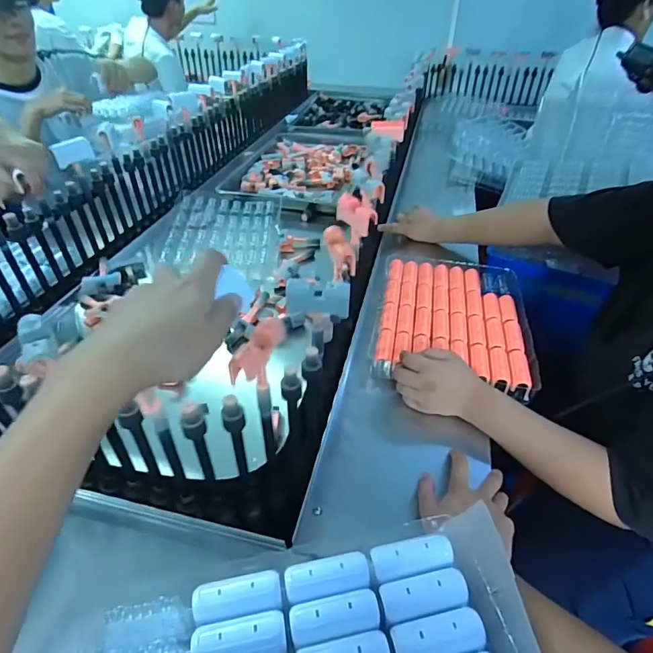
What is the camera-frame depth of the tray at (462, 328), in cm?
84.6
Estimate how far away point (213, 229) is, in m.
1.04
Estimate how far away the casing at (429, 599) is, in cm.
37.8
